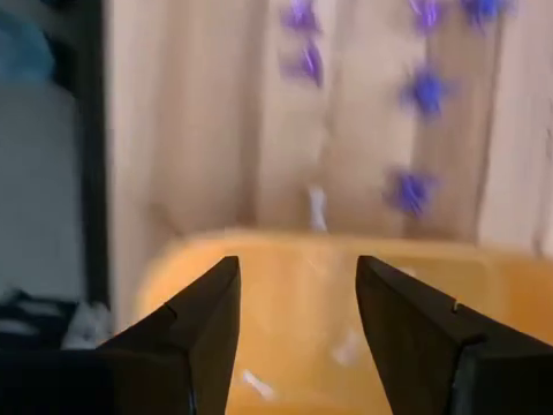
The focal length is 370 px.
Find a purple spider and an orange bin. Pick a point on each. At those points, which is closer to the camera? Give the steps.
Purple spider: pixel (298, 17), depth ≈ 20.7 cm
Orange bin: pixel (303, 369), depth ≈ 23.6 cm
Compare the depths: 20.7 < 23.6
Closer: purple spider
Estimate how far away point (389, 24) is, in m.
0.203
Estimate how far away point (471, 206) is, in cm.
21.5
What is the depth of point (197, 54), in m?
0.215
